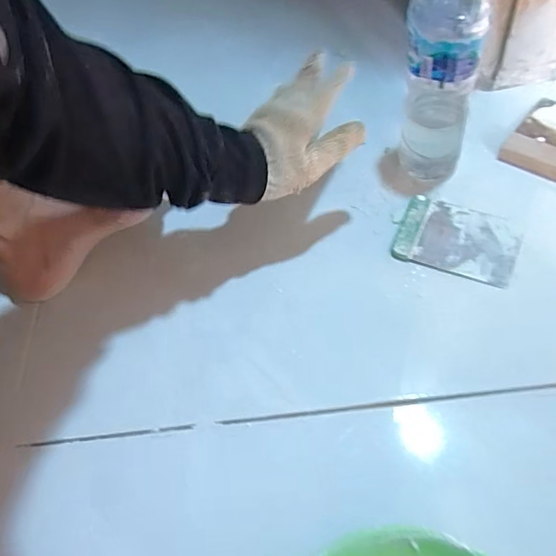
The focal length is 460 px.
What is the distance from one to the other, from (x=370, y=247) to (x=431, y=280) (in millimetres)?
68

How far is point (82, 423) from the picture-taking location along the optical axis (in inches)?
16.58

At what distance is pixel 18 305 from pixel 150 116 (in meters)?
0.30

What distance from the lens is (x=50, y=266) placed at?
47.2 centimetres

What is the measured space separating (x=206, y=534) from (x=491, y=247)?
1.179 feet

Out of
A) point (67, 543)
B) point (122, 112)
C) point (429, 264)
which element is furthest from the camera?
point (429, 264)

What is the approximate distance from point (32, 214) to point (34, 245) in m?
0.04

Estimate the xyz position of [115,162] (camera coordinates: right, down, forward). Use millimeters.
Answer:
(-111, -79, 318)

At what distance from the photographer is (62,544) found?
1.204 ft

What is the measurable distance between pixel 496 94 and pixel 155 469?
0.55 m

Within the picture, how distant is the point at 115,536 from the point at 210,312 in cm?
20.5

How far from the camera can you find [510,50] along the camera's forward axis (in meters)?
0.51

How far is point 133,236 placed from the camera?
1.656 feet

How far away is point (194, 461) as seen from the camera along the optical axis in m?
0.40

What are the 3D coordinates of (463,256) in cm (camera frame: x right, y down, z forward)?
(17.7, -2.1, 44.2)

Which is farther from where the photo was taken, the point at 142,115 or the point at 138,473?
the point at 138,473

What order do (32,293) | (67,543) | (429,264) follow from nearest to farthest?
(67,543) < (429,264) < (32,293)

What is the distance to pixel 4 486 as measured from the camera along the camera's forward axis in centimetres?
39.7

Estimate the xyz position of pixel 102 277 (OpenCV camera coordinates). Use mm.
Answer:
(-190, 0, 502)

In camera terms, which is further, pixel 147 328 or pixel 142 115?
pixel 147 328

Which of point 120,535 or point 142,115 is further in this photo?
point 120,535

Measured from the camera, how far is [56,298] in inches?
19.46

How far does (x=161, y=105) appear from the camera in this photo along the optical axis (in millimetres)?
325
